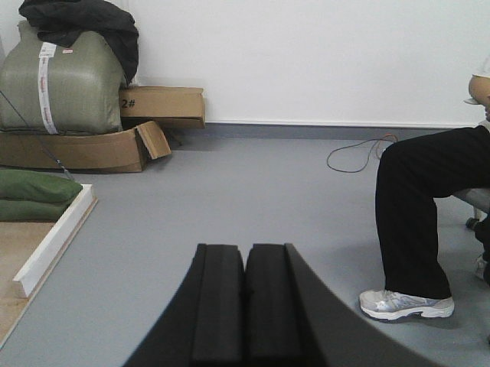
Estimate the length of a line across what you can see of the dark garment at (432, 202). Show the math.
Actual span ≈ 51.0 cm
Endpoints: (432, 134), (432, 297)
Span in the image = 297 - 134 = 163 px
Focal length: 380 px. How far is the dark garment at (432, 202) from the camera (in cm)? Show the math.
Distance = focal length * actual span / span in the image = 380 * 51.0 / 163 = 118.9 cm
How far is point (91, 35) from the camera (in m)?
2.049
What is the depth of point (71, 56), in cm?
197.2
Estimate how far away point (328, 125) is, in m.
2.552
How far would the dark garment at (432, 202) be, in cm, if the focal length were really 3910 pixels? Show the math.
Distance = focal length * actual span / span in the image = 3910 * 51.0 / 163 = 1223.4 cm
